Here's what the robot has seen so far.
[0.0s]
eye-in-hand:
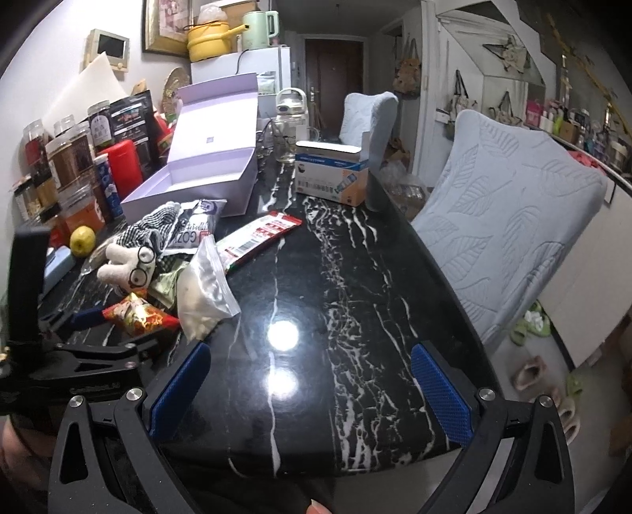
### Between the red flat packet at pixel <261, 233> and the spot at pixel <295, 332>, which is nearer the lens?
spot at pixel <295, 332>

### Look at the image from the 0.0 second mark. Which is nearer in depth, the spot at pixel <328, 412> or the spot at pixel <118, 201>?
spot at pixel <328, 412>

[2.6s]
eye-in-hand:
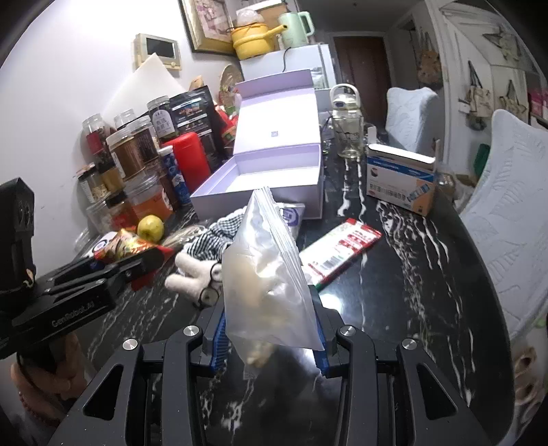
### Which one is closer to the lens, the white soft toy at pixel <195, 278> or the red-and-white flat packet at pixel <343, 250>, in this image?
white soft toy

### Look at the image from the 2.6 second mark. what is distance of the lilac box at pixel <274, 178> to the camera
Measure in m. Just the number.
0.472

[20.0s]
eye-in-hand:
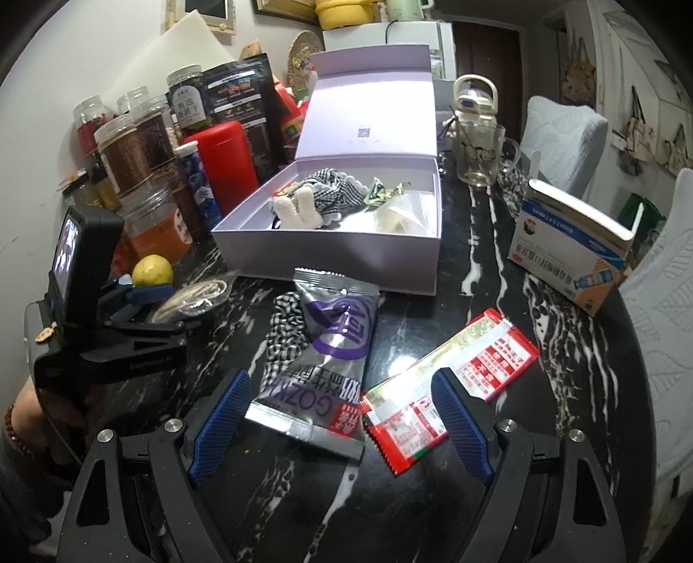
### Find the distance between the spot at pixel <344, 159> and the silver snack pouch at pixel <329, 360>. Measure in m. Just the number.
0.329

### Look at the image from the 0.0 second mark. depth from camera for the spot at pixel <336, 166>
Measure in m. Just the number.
0.344

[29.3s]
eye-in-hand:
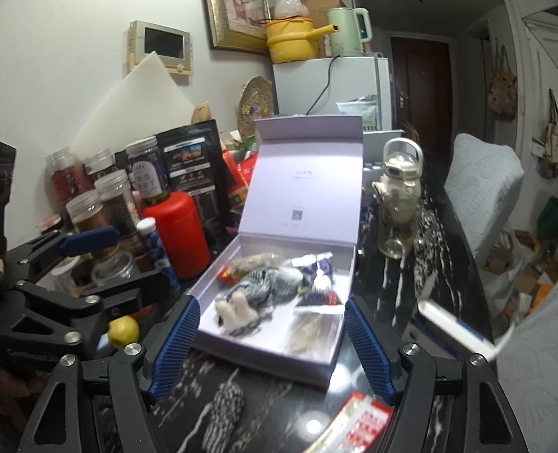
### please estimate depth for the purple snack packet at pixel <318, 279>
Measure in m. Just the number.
0.331

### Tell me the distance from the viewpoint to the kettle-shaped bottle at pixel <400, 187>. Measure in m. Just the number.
0.479

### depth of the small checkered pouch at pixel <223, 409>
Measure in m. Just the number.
0.212

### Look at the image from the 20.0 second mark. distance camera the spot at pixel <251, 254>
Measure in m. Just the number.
0.253

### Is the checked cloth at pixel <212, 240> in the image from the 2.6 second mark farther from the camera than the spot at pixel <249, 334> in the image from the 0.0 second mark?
yes

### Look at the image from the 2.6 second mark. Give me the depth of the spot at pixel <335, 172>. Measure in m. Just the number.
0.446

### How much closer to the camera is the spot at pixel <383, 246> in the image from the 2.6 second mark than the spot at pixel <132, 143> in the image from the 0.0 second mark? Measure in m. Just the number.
0.140

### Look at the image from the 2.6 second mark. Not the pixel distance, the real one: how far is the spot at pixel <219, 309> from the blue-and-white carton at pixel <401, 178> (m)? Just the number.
0.311

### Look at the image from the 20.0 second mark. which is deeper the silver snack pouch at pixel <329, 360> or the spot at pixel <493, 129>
spot at pixel <493, 129>

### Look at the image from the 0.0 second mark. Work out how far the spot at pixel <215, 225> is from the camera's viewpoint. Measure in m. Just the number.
0.283

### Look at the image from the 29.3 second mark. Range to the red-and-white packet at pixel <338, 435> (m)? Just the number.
0.185

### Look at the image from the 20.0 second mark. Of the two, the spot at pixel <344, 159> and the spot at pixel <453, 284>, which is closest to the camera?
spot at pixel <453, 284>

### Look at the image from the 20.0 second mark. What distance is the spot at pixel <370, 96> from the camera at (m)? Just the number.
0.362

